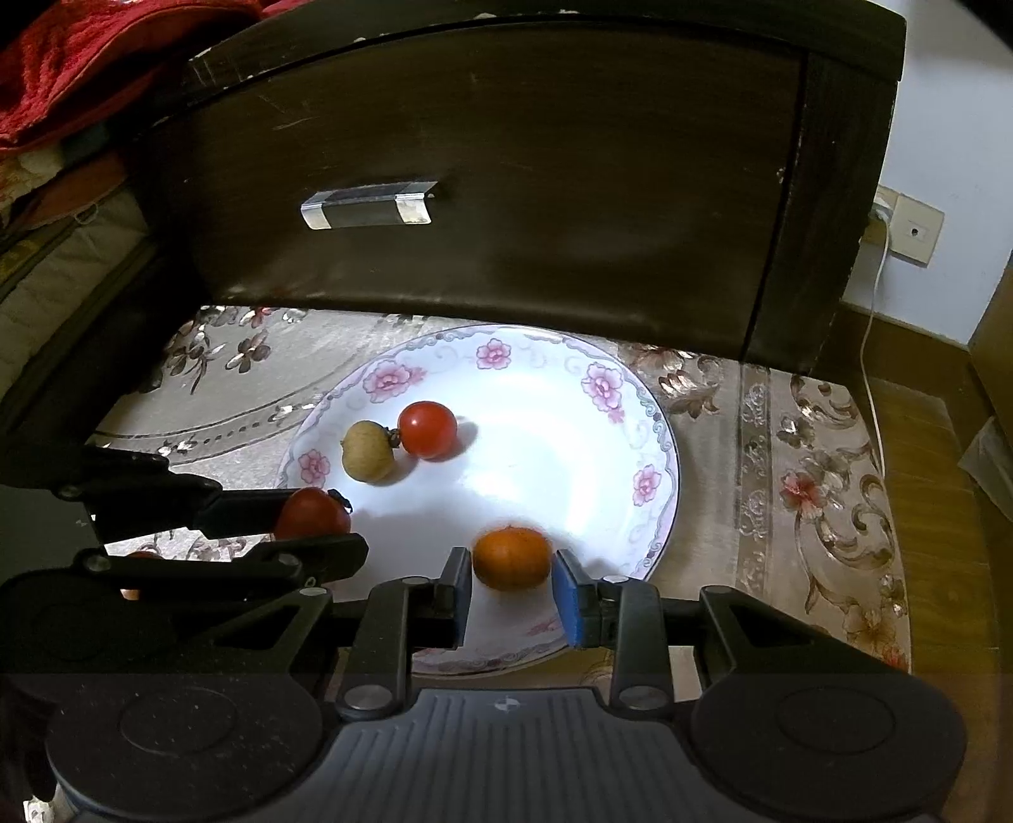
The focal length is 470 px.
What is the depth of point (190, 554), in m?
0.219
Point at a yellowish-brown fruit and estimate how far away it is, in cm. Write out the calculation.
Position in the image: (367, 455)
Endpoints: (359, 421), (373, 483)
Apparent span = √((373 - 359)² + (483 - 421)²) = 64 px
True span ≈ 3.0 cm
Depth = focal length · true span / apparent span = 470 · 3.0 / 64 = 22.0 cm
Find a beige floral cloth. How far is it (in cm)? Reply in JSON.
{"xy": [782, 515], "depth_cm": 19.5}
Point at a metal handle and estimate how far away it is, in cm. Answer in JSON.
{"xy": [381, 204], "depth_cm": 23.0}
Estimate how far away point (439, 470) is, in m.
0.229
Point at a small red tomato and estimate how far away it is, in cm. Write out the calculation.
Position in the image: (427, 427)
Endpoints: (398, 430), (456, 430)
Apparent span = 456 - 398 = 58 px
True span ≈ 2.8 cm
Depth = focal length · true span / apparent span = 470 · 2.8 / 58 = 22.7 cm
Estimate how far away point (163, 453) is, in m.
0.269
